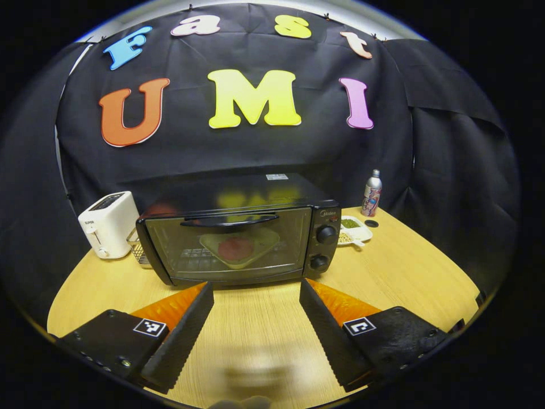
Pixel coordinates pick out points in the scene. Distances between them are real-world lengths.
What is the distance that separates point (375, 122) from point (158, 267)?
3.091 ft

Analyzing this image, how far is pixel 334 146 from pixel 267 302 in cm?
62.8

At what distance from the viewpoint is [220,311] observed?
248 mm

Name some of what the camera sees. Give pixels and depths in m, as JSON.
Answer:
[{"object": "closed electric oven", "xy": [237, 233], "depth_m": 0.250}]

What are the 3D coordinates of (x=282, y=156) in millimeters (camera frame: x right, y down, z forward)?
(36, -187, 605)

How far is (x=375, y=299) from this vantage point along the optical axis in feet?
0.85

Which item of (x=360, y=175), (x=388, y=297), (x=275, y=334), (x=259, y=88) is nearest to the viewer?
(x=275, y=334)

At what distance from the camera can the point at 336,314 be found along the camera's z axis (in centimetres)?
8.6

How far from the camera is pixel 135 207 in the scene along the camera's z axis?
1.518ft

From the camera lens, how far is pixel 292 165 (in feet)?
2.05

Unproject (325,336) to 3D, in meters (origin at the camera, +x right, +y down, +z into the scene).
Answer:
(0.033, 0.087, 0.076)

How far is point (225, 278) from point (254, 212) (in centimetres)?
15.6

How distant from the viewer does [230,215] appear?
0.23m

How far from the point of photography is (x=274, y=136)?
1.884 feet

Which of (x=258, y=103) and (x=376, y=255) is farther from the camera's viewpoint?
(x=258, y=103)

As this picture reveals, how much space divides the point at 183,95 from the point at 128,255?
0.58 metres

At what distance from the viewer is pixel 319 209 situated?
0.25 m

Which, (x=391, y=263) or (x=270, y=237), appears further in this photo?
(x=391, y=263)
